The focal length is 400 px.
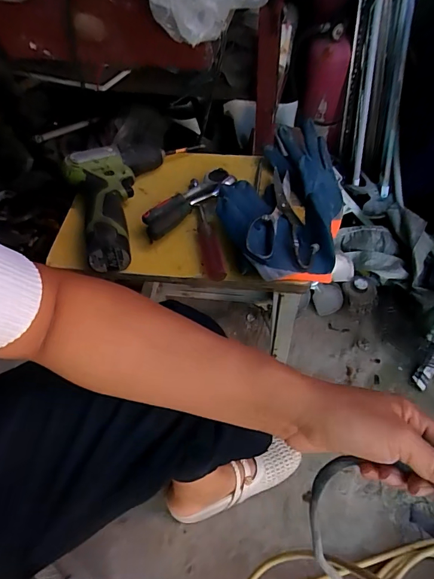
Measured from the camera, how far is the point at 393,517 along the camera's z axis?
0.70m

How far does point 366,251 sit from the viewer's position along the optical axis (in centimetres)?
94.7

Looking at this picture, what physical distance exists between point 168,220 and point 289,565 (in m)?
0.59

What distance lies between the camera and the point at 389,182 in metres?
1.04

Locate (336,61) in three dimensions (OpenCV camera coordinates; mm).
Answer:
(302, -575, 1002)

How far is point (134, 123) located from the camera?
1233mm

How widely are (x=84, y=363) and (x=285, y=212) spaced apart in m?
0.32

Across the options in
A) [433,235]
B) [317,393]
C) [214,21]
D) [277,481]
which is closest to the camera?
[317,393]

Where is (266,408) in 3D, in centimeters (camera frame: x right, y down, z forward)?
(3.4, 8.2, 27.4)

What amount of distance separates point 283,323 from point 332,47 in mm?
790

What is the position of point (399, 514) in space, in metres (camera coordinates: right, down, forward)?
(0.321, 0.397, 0.699)

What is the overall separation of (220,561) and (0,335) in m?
0.62

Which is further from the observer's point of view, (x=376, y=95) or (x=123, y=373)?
(x=376, y=95)

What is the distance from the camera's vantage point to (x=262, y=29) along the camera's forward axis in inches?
31.15

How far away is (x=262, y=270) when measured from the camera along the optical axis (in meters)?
0.45

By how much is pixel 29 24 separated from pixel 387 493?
95.7cm

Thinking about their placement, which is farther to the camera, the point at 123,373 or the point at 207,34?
the point at 207,34

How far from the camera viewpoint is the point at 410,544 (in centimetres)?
66.8

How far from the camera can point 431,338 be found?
32.92 inches

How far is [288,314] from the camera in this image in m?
0.55

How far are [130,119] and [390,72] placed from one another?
74.3 centimetres

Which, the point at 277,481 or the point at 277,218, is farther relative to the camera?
the point at 277,481

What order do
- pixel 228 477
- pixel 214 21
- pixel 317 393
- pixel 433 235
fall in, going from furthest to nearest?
1. pixel 433 235
2. pixel 228 477
3. pixel 214 21
4. pixel 317 393
